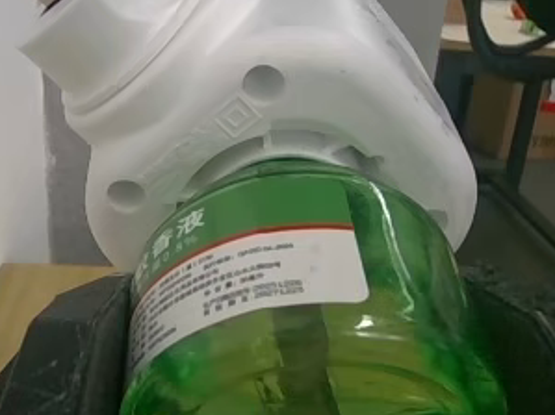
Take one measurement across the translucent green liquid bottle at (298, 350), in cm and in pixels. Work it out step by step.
True size ≈ 3.5 cm
Edges: (130, 350), (476, 350)
Size in pixels = 476 - 130 = 346 px
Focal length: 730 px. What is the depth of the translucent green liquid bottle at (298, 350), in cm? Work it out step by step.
Distance from the camera = focal length × true size / size in pixels = 730 × 3.5 / 346 = 7.4 cm
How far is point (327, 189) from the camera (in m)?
0.080
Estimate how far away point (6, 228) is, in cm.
56.8
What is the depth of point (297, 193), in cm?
8.0
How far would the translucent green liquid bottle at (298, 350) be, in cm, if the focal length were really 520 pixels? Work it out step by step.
Distance from the camera = focal length × true size / size in pixels = 520 × 3.5 / 346 = 5.3 cm
